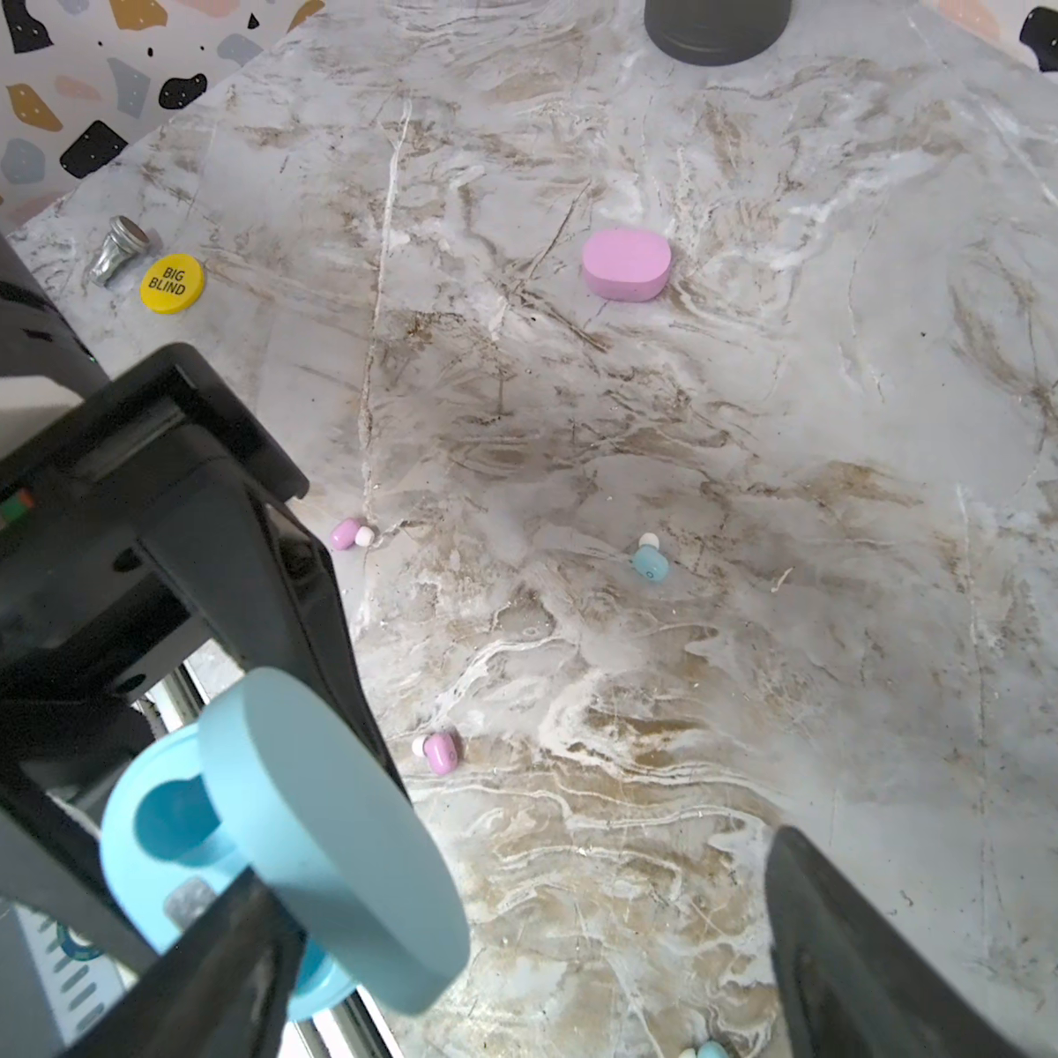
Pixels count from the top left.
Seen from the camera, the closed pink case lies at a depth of 40 cm.
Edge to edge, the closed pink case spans 6 cm.
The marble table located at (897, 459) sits 36 cm from the camera.
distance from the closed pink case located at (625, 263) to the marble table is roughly 21 cm
